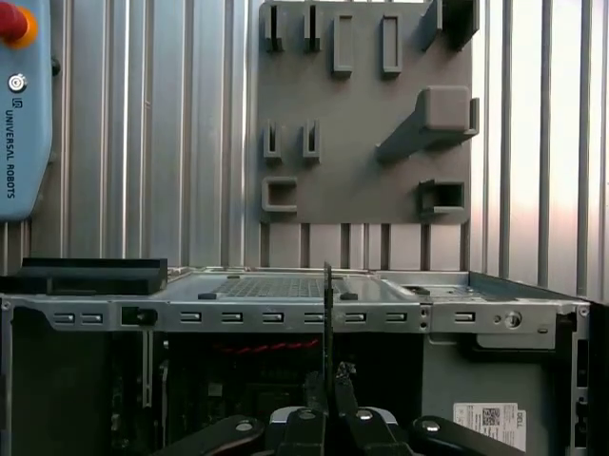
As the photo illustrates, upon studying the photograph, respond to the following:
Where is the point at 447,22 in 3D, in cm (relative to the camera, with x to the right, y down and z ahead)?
(13.9, -20.4, 36.0)

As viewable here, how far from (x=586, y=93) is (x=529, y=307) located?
291 mm

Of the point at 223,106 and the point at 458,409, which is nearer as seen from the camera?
the point at 458,409

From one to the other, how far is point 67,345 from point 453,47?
1.421 ft

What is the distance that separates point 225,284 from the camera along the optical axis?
26.7cm

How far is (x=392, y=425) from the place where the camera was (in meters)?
0.11

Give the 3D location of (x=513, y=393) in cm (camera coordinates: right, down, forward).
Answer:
(12.2, 9.4, 21.7)

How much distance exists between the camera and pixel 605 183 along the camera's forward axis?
14.61 inches

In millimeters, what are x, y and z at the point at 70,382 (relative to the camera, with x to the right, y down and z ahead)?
(-185, 119, 297)

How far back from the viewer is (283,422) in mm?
111

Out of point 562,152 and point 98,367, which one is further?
point 562,152

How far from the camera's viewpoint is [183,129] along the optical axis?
0.37 metres

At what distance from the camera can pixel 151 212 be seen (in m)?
0.37

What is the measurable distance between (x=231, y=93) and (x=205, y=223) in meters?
0.13

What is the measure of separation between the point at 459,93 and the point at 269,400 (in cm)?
30.1

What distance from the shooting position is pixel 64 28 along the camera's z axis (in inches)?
14.46

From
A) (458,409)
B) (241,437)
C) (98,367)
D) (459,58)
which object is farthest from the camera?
(459,58)

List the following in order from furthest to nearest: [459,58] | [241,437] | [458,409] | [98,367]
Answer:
[459,58], [98,367], [458,409], [241,437]

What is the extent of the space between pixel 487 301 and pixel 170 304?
17.2cm

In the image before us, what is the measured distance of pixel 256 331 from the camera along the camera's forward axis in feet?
0.66

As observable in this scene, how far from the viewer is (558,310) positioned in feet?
0.67

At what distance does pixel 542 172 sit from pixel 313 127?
231 millimetres

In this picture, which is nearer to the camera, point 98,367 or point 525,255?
point 98,367
